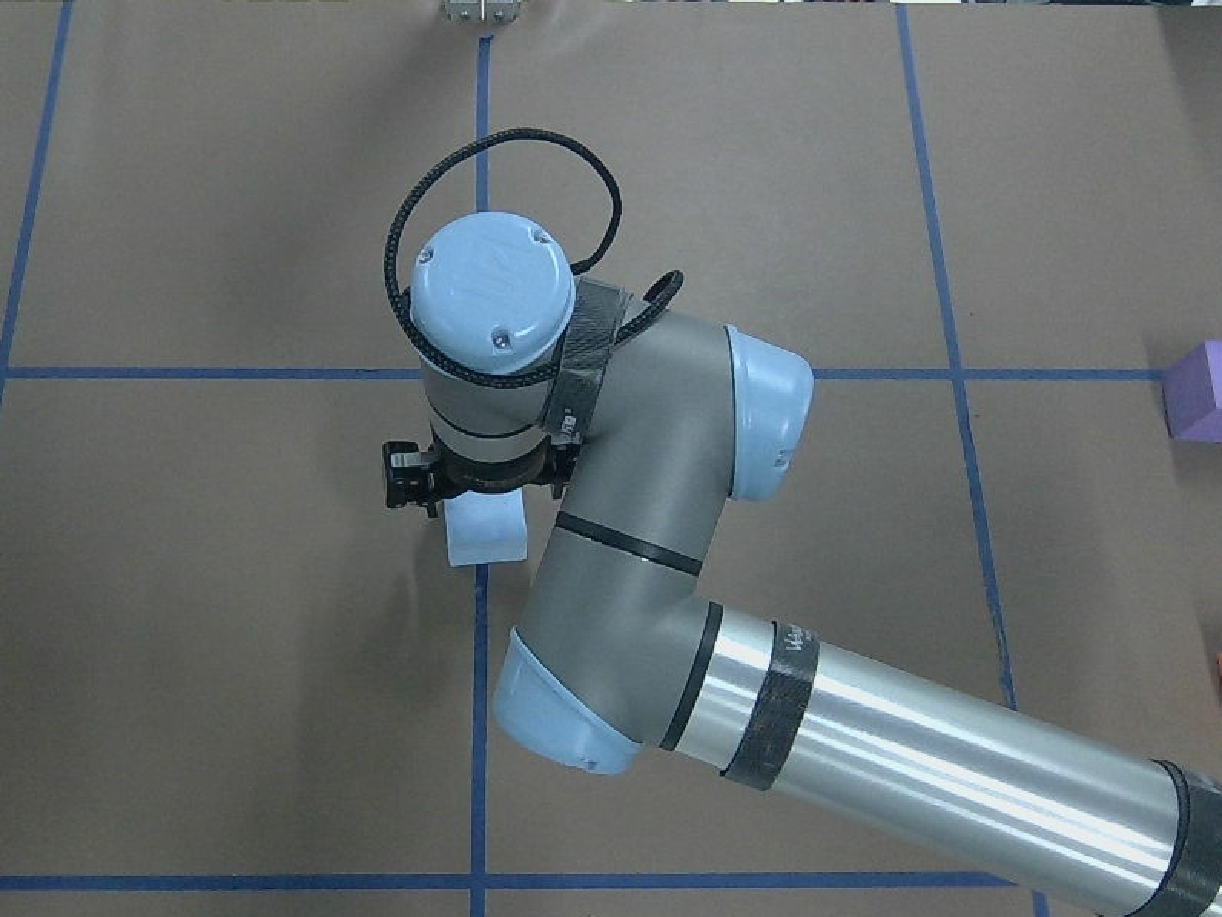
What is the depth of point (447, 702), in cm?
80.1
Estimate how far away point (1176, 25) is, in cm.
103.4
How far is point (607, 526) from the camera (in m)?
0.498
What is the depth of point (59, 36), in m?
1.021
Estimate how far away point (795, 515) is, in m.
0.857
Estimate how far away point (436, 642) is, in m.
0.819
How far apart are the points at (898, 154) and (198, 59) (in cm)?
66.0
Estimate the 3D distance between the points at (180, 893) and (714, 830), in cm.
38.0
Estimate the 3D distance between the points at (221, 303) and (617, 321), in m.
0.529
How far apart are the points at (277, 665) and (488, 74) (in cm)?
58.7
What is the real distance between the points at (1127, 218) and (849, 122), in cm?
26.1
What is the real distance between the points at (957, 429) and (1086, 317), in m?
0.167
